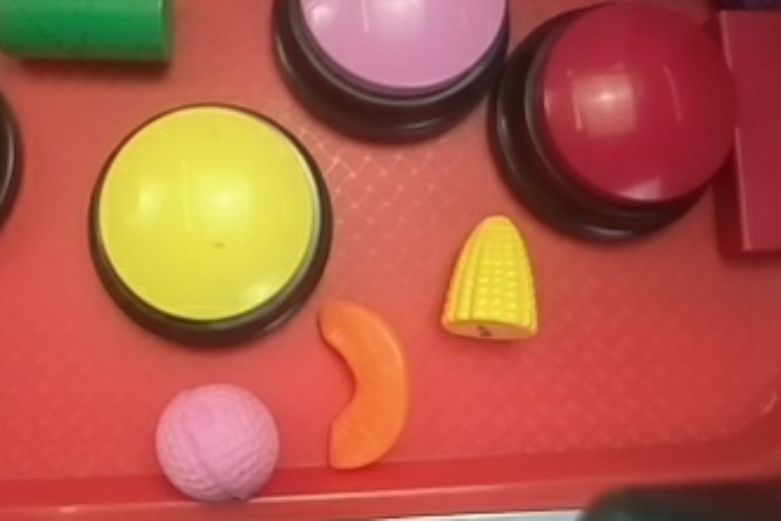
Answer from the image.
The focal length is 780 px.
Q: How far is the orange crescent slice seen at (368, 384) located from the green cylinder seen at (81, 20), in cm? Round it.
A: 16
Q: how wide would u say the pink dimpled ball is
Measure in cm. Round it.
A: 4
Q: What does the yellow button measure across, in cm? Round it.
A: 8
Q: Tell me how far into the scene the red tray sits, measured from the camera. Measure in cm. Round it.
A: 29
